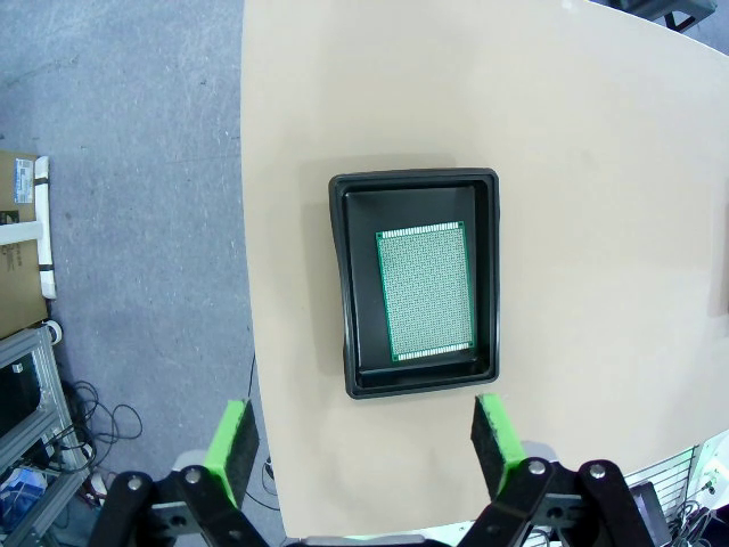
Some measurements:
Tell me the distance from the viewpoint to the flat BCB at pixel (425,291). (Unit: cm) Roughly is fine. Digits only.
36
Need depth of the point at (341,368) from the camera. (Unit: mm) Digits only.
370
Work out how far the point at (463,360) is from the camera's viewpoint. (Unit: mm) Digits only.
375
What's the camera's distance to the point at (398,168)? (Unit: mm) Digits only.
343
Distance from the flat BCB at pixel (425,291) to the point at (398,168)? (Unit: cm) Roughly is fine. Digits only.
11
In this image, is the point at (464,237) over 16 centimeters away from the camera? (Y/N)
Y
